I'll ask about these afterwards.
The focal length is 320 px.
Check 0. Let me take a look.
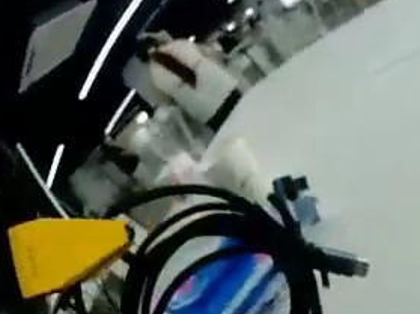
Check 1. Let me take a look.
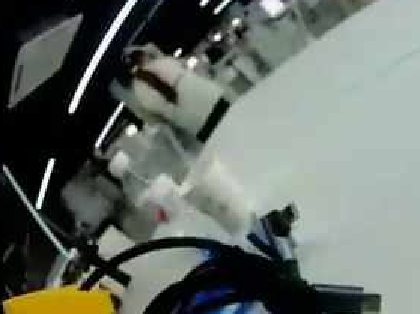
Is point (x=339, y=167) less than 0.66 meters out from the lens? Yes.
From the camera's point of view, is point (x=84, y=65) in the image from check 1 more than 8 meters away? No.
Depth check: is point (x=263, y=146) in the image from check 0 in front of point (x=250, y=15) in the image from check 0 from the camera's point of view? Yes.
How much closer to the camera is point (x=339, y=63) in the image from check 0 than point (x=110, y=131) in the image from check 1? 4.416 meters.
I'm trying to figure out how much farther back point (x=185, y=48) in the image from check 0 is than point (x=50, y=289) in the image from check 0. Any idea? 1.999 meters.
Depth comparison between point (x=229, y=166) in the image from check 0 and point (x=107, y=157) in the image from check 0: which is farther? Point (x=107, y=157) in the image from check 0.
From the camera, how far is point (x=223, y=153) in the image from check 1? 0.749 meters.
